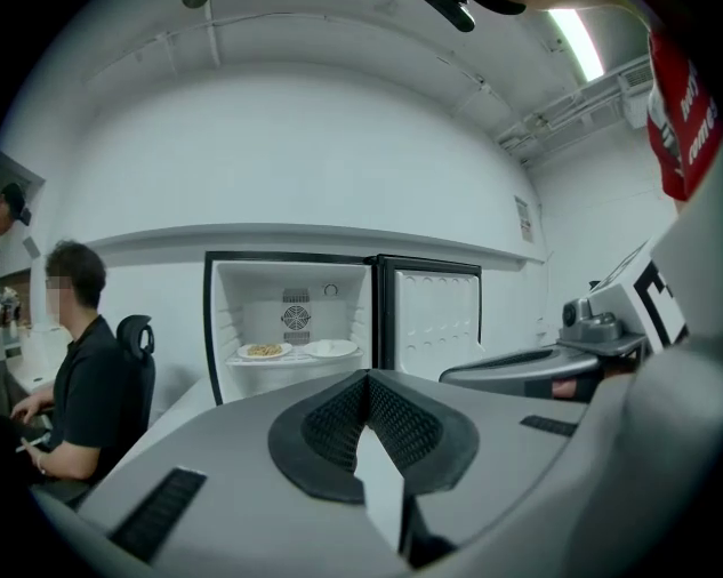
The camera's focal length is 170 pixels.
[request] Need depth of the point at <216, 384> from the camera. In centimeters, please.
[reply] about 30.0 centimeters
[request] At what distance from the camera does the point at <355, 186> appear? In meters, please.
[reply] about 0.879 meters
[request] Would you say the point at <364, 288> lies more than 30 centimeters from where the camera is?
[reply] yes
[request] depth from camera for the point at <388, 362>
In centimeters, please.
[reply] about 39.5 centimeters
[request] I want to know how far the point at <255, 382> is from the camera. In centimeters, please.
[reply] about 50.2 centimeters
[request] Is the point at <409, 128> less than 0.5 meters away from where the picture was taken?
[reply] no
